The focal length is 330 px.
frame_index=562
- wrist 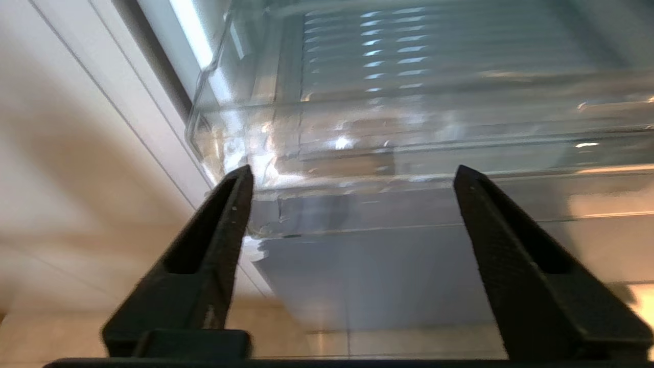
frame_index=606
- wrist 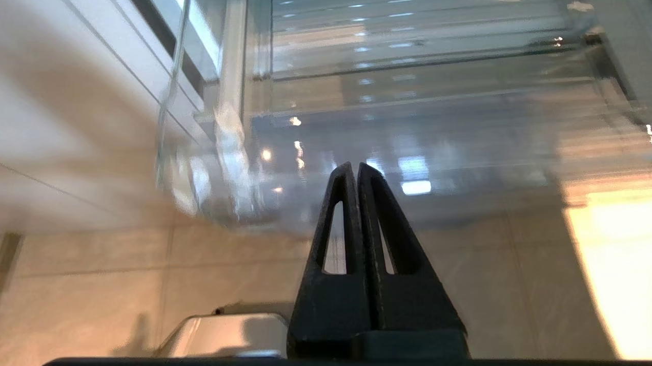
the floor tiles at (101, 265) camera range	121cm.
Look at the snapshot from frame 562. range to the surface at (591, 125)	38cm.
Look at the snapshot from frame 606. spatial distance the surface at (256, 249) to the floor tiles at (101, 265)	59cm.
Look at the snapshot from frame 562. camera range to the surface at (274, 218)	43cm.
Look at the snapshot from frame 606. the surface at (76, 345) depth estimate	111cm.
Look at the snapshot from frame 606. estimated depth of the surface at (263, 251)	117cm.
